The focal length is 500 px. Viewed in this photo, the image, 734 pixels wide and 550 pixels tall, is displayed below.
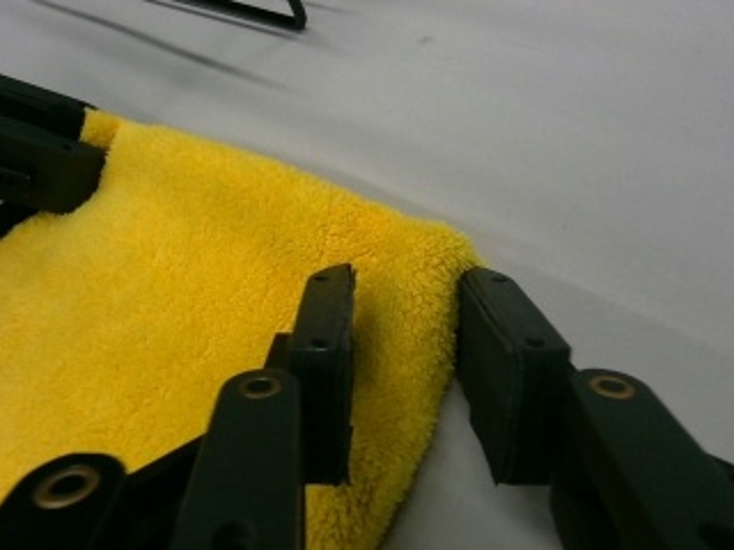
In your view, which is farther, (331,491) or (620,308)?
(620,308)

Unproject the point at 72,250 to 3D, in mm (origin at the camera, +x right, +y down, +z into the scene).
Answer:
(-77, -6, 130)

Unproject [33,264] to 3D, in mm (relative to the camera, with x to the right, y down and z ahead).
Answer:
(-89, -3, 131)

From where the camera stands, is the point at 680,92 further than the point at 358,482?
Yes

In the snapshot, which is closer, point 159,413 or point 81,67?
point 159,413

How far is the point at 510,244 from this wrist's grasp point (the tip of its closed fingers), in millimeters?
32

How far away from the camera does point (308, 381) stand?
0.226 feet

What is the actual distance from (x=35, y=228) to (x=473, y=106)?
131 millimetres

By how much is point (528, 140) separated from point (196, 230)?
90mm

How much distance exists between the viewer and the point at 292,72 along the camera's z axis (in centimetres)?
17.3

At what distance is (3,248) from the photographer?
0.455 feet

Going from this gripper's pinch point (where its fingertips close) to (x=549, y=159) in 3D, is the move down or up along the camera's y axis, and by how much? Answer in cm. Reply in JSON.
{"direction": "up", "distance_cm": 3.7}

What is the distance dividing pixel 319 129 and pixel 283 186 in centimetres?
4.9

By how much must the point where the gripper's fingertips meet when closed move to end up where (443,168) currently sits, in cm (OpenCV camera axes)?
(1.3, -3.6, 2.5)

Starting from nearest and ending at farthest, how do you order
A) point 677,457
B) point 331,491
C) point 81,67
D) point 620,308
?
point 677,457
point 331,491
point 620,308
point 81,67

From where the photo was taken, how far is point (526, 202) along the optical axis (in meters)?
0.126

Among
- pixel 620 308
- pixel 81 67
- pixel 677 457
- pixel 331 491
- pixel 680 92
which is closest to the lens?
pixel 677 457

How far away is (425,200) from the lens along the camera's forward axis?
5.27 inches

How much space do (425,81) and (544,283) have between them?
7.7cm

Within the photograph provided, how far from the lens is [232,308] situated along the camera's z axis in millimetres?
103

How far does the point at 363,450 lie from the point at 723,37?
14.5cm

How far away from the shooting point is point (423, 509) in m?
0.099

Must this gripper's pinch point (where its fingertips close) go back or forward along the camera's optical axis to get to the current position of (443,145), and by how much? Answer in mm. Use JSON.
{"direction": "forward", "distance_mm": 29}

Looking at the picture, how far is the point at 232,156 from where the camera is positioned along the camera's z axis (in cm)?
12.5

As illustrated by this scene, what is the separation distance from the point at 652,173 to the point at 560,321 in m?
0.046

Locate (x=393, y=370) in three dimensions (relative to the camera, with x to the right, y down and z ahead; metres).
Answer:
(0.005, 0.017, 0.089)

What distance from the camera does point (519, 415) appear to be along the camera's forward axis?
0.070 meters
